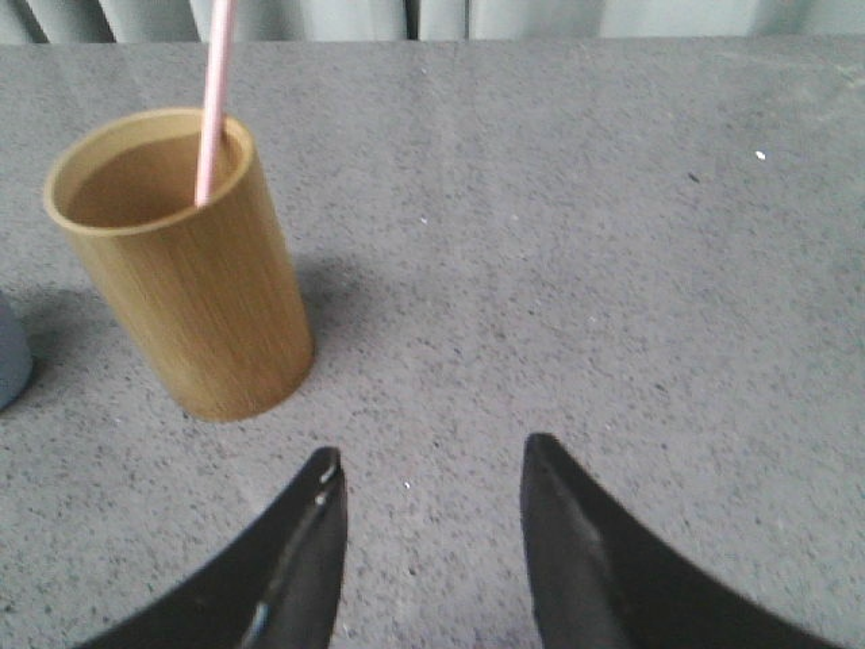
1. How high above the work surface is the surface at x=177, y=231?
About 12.6 centimeters.
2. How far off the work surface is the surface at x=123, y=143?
About 12.2 centimeters.
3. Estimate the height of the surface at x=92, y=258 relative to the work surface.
About 11.6 centimeters.
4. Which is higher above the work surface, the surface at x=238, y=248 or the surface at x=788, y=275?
The surface at x=238, y=248.
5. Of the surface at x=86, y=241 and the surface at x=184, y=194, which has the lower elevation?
The surface at x=184, y=194.
